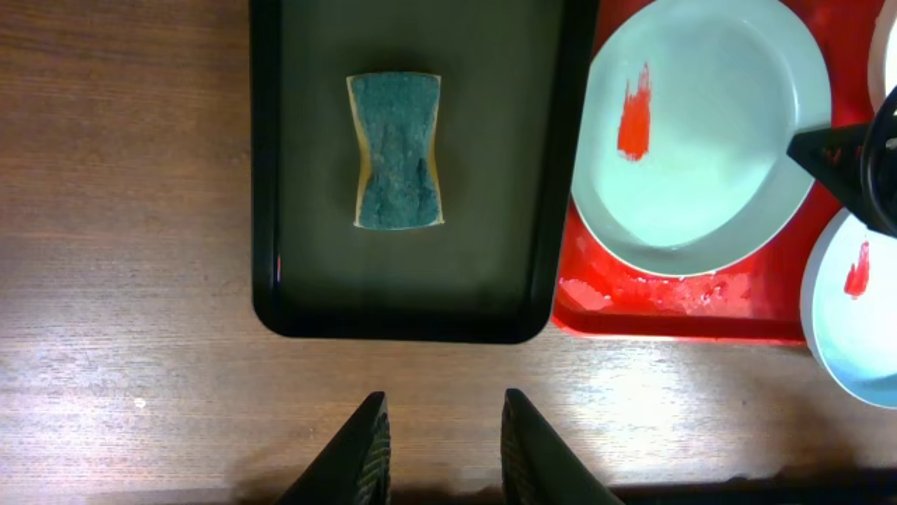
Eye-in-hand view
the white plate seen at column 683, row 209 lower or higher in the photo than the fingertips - Higher
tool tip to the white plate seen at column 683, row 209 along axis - 0.237 metres
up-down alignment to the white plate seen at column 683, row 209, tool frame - Down: 0.043 metres
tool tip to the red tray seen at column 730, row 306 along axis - 0.230 metres
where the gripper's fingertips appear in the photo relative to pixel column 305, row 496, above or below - Above
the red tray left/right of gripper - Right
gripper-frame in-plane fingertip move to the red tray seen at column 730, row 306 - Right: 0.221 metres / down: 0.121 metres
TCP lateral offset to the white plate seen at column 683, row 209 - Right: 0.169 metres
